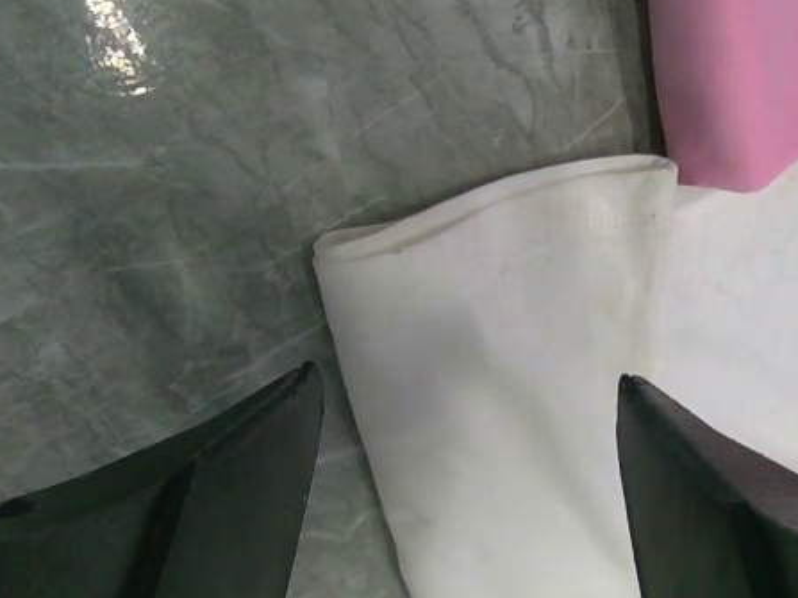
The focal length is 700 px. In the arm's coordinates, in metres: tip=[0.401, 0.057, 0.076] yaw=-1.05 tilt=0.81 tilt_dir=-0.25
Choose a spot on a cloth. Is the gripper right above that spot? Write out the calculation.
Cloth: pixel (797, 309)
Where the gripper would land: (354, 312)
Error right in the image ≈ 0.212 m
Error up in the image ≈ -0.040 m
Image right, in the arm's axes = (cos(yaw), sin(yaw)) = (cos(-1.05), sin(-1.05)) = (0.498, -0.867)
Image up, in the arm's axes = (-sin(yaw), cos(yaw)) = (0.867, 0.498)
Move = error right × image right + error up × image up = 0.212 × (0.498, -0.867) + (-0.040) × (0.867, 0.498) = (0.071, -0.204) m
Goal = tip + move = (0.401, 0.057) + (0.071, -0.204) = (0.472, -0.147) m
Distance to move = √(0.071² + (-0.204)²) = 0.216 m
Lined up (within 0.02 m)? 0.216 ≥ 0.02, so no
